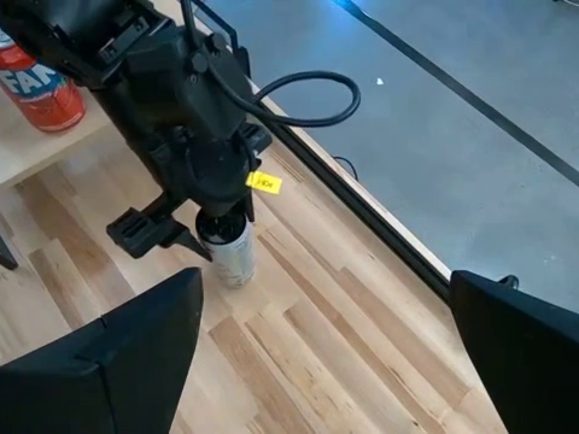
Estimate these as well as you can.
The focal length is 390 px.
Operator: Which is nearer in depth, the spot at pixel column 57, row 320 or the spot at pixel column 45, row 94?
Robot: The spot at pixel column 45, row 94
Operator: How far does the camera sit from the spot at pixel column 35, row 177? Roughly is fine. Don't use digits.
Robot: Sixty-one centimetres
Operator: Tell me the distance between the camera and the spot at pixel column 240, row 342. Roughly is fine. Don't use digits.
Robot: Fifty-one centimetres
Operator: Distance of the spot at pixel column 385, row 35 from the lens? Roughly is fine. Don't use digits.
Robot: Two hundred eight centimetres
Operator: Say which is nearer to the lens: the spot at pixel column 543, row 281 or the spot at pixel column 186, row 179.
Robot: The spot at pixel column 186, row 179
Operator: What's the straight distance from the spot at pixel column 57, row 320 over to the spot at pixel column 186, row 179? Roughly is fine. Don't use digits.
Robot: Thirty-three centimetres
